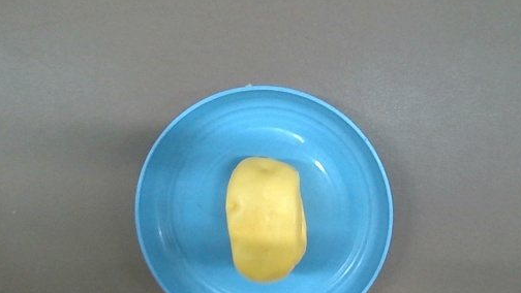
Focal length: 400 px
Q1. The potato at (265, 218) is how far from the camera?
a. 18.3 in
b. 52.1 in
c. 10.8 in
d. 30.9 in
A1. c

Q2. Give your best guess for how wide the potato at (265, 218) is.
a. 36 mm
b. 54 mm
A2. b

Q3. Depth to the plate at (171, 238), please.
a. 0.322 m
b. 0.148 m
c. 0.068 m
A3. a

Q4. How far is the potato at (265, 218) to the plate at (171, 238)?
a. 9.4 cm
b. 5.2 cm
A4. a

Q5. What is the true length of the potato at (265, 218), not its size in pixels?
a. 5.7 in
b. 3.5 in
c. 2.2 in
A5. b

